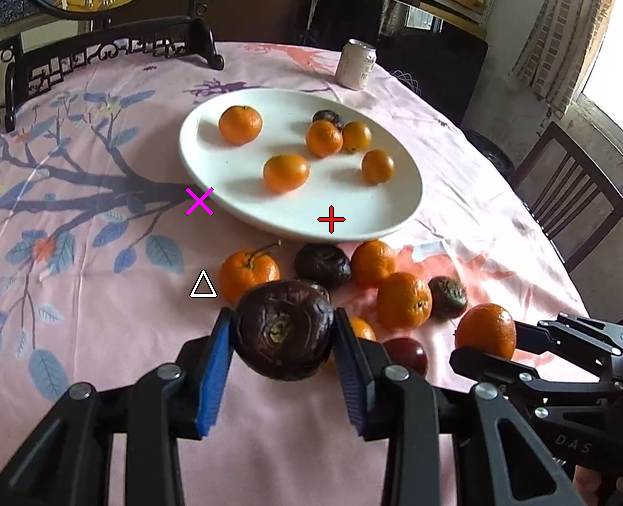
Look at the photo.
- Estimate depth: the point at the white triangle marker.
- Depth: 21 centimetres.
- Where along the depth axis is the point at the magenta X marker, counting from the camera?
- 26 centimetres from the camera.
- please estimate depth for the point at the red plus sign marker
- About 28 centimetres.
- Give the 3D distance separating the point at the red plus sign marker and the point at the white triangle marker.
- I get 13 centimetres.
